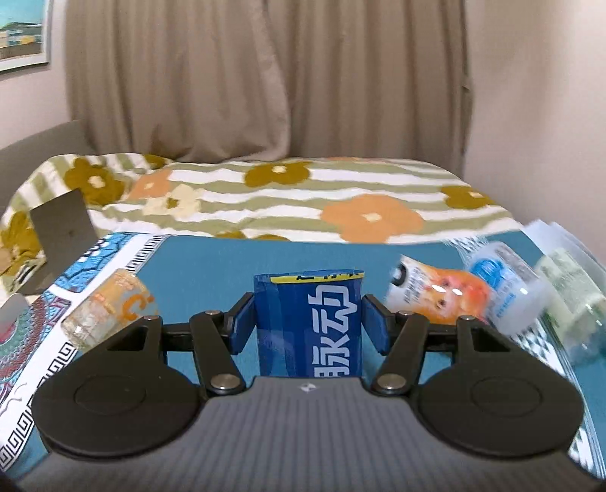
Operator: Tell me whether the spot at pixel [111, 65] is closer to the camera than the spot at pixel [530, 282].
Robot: No.
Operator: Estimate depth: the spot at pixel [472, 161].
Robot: 118.7 cm.
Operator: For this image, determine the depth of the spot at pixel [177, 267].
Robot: 31.4 cm.
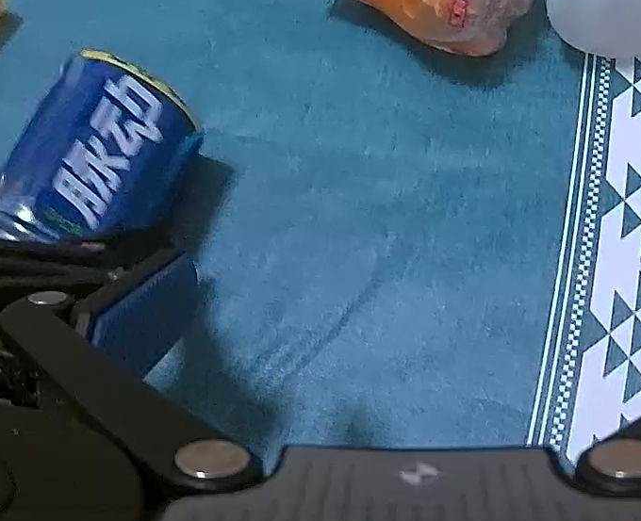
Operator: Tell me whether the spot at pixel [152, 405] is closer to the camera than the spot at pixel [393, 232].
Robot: Yes.
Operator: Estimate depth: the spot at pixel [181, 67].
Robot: 31.6 cm.
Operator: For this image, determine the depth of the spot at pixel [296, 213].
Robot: 26.9 cm.
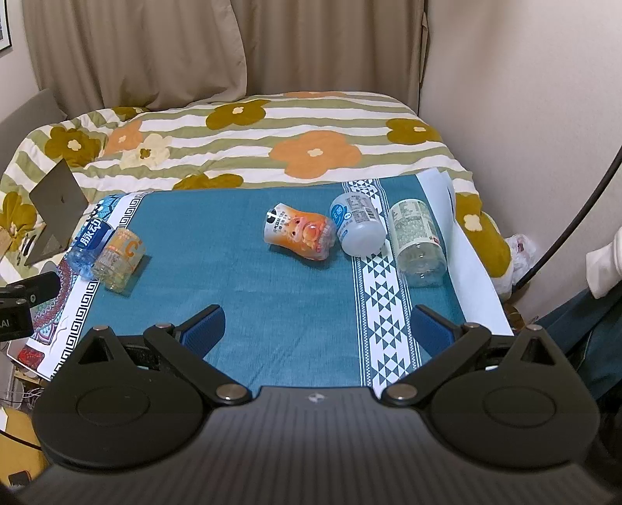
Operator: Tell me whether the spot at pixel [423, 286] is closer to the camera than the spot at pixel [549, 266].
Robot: Yes.
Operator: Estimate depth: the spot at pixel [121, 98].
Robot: 127.2 cm.
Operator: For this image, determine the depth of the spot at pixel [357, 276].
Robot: 37.8 cm.
